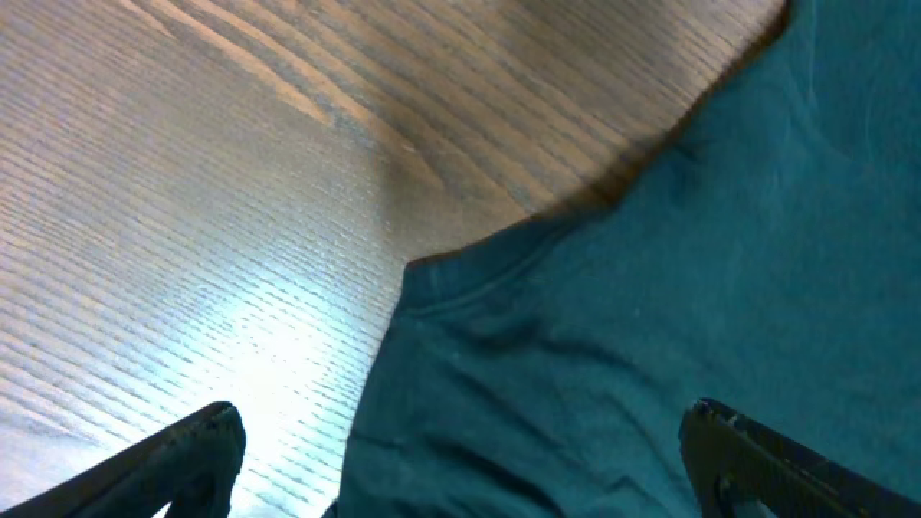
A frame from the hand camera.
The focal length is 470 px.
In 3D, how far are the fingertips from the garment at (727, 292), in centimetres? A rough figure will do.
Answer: 22 cm
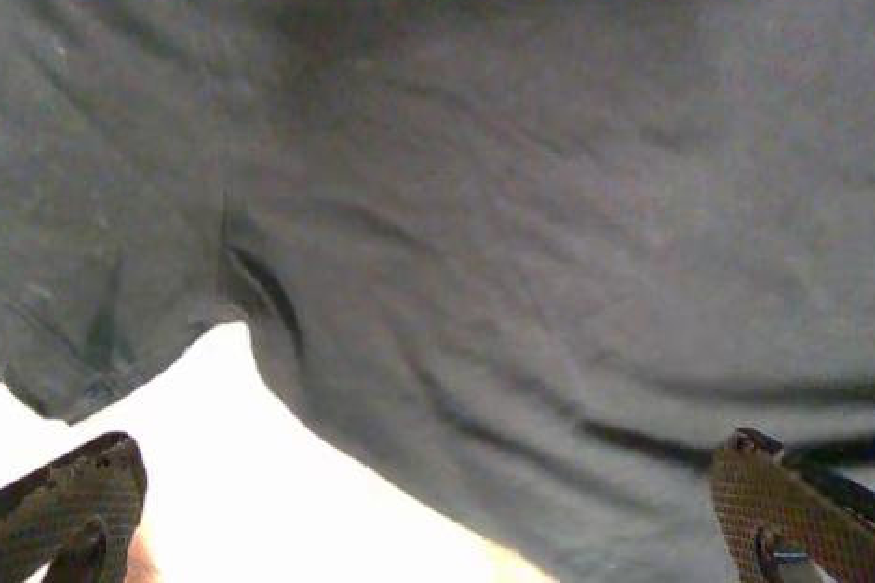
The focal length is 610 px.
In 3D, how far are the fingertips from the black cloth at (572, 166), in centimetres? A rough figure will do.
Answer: 17 cm
